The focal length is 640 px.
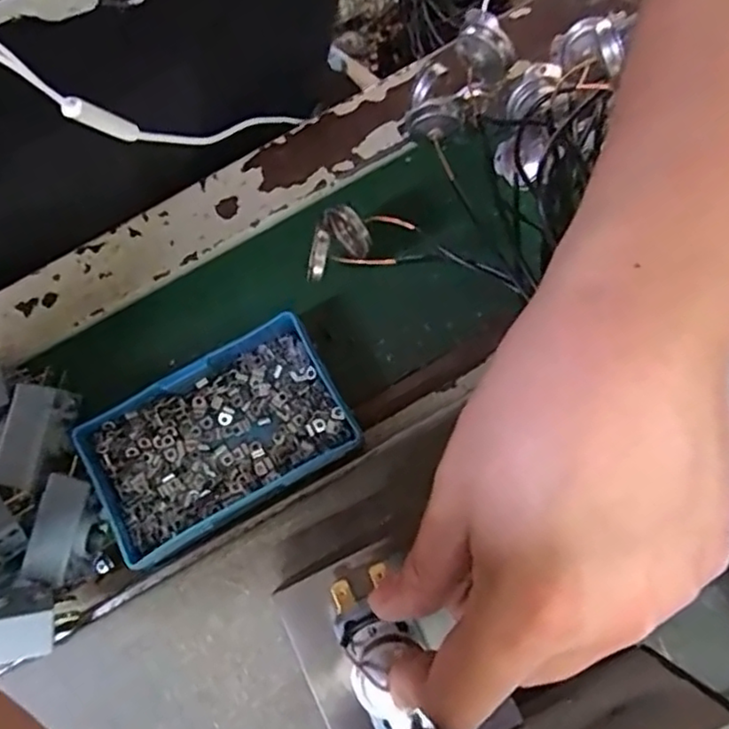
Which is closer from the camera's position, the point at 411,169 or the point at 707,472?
the point at 707,472

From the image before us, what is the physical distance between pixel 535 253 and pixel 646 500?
0.145 m

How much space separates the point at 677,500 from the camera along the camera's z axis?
0.523 feet

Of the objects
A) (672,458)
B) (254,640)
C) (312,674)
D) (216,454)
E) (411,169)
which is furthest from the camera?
(411,169)

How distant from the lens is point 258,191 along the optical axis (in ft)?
1.072

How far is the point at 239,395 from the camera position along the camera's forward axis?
309 millimetres

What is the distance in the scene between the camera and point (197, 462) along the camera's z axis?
0.993 ft

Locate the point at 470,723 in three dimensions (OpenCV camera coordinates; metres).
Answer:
(0.028, 0.093, 0.167)

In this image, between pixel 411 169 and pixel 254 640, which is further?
pixel 411 169

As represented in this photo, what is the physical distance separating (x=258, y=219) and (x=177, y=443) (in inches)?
4.64

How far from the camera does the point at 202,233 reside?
0.324m

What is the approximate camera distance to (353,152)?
328mm

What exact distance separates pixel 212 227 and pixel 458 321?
0.133 m

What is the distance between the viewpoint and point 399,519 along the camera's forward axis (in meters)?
0.278

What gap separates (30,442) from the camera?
289 mm

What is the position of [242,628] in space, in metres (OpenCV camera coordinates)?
(-0.051, 0.109, 0.267)

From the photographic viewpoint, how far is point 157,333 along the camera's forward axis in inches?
13.53

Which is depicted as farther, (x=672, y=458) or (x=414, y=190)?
(x=414, y=190)

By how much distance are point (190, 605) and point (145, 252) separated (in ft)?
0.563

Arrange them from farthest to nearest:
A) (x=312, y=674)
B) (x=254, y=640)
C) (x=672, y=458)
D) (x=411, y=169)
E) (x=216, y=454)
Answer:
(x=411, y=169) → (x=216, y=454) → (x=254, y=640) → (x=312, y=674) → (x=672, y=458)

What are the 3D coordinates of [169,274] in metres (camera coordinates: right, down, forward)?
(-0.098, -0.045, 0.323)

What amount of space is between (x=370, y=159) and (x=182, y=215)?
0.100m

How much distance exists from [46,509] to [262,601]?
0.106 metres
